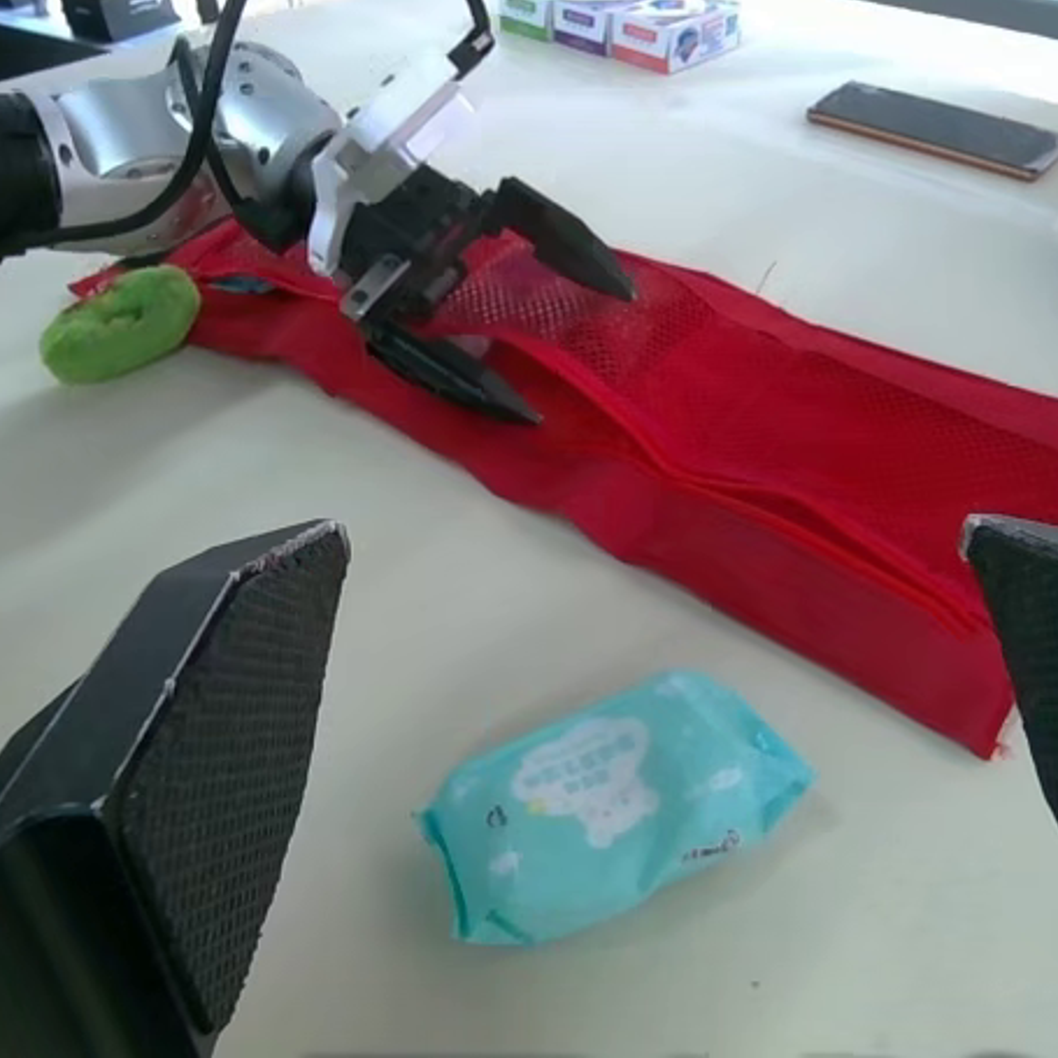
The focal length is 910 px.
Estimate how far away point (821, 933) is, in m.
0.226
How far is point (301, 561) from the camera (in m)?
0.090
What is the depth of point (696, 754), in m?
0.240
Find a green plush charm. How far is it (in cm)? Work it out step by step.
Pixel: (133, 324)
Edge pixels: (51, 371), (194, 284)
Span in the image = sqrt((194 - 51)^2 + (371 - 284)^2) = 167 px
Physical span: about 7.4 cm
Distance from the camera = focal length * physical span / span in the image = 910 * 7.4 / 167 = 40.3 cm
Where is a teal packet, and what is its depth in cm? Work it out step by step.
Pixel: (631, 796)
Edge pixels: (449, 880), (773, 732)
Span in the image = sqrt((773 - 449)^2 + (880 - 732)^2) = 356 px
Physical span: about 9.4 cm
Distance from the camera = focal length * physical span / span in the image = 910 * 9.4 / 356 = 24.0 cm
